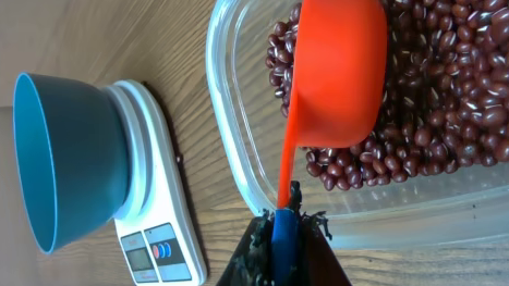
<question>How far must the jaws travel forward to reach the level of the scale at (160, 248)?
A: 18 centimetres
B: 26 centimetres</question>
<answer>A</answer>
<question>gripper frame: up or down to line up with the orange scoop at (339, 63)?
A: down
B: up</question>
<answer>B</answer>
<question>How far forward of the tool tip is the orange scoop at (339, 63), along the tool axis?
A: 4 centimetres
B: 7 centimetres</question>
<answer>A</answer>
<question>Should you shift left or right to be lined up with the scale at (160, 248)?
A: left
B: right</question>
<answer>A</answer>
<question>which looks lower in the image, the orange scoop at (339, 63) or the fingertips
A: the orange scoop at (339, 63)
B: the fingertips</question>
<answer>B</answer>
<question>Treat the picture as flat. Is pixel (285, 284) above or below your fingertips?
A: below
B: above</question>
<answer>A</answer>
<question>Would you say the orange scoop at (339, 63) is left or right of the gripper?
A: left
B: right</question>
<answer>B</answer>
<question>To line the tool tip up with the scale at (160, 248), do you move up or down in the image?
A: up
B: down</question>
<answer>B</answer>
